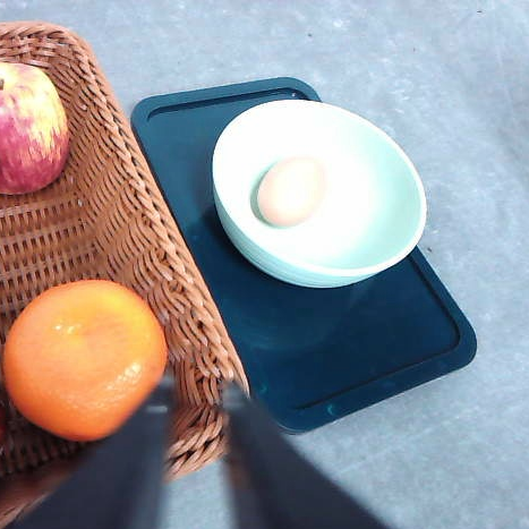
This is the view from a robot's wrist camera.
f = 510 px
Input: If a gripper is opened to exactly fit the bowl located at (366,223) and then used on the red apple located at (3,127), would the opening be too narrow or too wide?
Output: too wide
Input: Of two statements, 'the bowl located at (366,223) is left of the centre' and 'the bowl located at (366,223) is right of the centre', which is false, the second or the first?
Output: the first
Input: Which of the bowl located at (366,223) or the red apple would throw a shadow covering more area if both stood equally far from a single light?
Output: the bowl
